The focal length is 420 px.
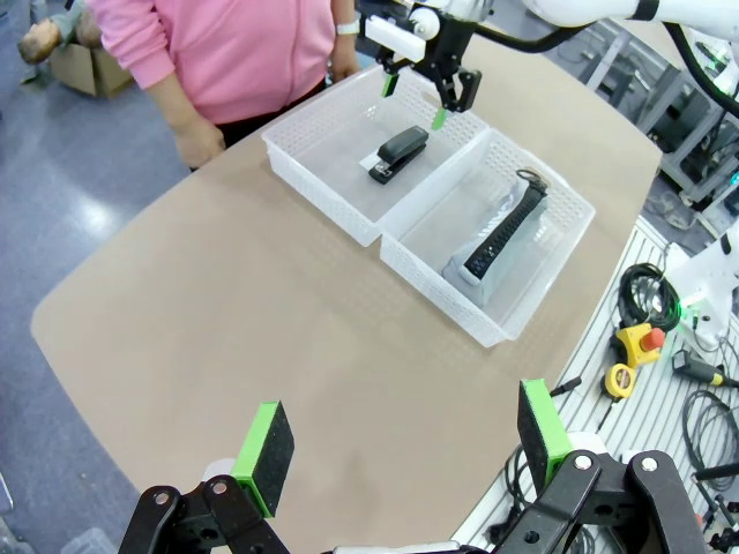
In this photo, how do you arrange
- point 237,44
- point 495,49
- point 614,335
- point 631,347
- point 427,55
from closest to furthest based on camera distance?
1. point 427,55
2. point 237,44
3. point 631,347
4. point 614,335
5. point 495,49

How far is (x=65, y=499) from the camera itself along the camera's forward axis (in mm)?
1051

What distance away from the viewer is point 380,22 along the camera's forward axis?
1.338 feet

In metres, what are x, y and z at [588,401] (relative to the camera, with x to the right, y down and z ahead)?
(0.397, 0.213, 0.676)

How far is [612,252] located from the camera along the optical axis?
0.659 m

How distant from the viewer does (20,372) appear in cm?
119.3

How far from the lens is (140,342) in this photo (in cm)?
47.2

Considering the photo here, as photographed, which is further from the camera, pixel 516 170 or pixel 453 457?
pixel 516 170

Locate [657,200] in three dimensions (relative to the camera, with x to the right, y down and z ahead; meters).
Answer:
(1.675, -0.491, 2.019)

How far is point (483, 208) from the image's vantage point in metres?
0.643

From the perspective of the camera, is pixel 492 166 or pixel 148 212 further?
pixel 492 166

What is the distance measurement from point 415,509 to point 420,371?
172 millimetres

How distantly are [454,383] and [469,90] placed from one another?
1.257 feet

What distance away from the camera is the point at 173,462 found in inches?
16.53

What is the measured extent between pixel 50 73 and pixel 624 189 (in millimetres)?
3043

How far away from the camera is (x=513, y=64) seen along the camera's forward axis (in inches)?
33.78

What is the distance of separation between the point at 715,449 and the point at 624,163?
26.94 inches
